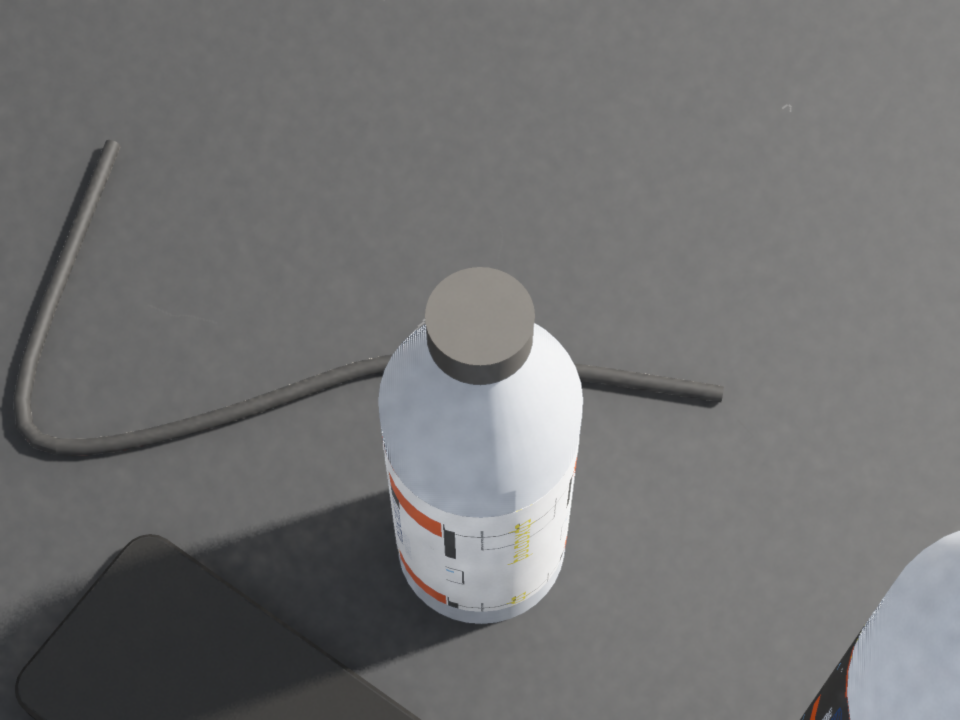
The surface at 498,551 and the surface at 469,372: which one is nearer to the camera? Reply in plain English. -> The nearer one is the surface at 469,372.
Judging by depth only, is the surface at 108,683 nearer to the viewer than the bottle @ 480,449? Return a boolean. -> false
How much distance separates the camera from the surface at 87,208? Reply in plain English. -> Roughly 69.7 centimeters from the viewpoint.
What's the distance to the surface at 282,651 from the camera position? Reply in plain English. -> About 61.7 centimeters from the camera.
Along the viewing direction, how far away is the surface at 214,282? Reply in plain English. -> About 69.0 centimeters from the camera.
